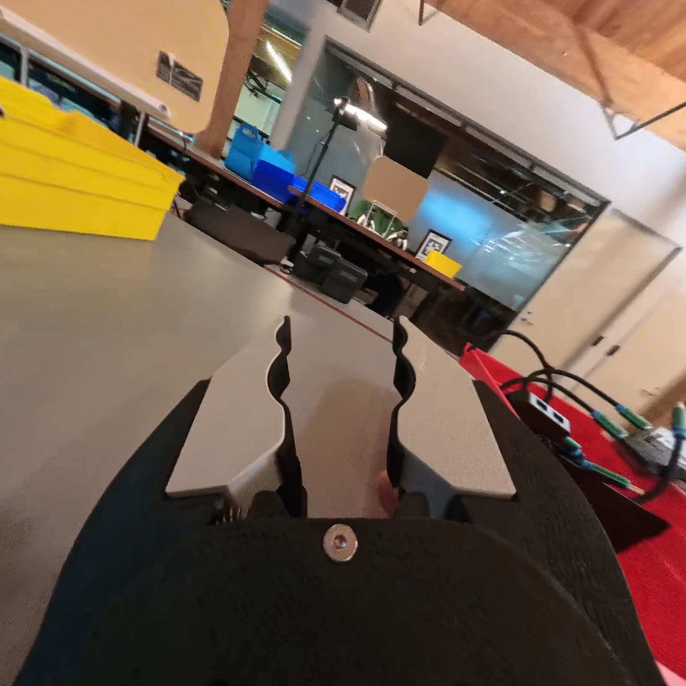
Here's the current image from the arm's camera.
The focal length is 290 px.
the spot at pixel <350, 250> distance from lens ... 1.89m
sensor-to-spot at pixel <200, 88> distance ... 0.54m
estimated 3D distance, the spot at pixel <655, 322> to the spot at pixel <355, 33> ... 4.90m
